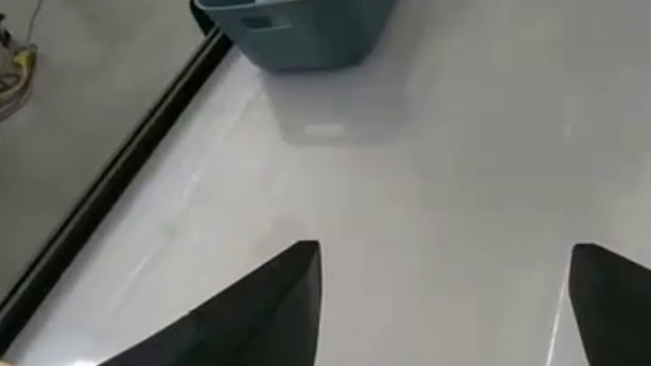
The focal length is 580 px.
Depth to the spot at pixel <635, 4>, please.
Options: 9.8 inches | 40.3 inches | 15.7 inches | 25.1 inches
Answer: 15.7 inches
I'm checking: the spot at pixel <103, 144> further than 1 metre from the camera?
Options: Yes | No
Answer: Yes
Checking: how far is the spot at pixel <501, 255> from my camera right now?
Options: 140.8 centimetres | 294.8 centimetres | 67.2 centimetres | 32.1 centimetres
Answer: 32.1 centimetres
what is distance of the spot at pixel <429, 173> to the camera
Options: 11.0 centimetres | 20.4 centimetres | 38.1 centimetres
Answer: 38.1 centimetres
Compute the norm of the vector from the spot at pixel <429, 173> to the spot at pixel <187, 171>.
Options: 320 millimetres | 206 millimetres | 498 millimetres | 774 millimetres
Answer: 206 millimetres
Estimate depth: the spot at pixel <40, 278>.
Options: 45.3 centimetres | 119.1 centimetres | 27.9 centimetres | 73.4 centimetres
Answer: 45.3 centimetres
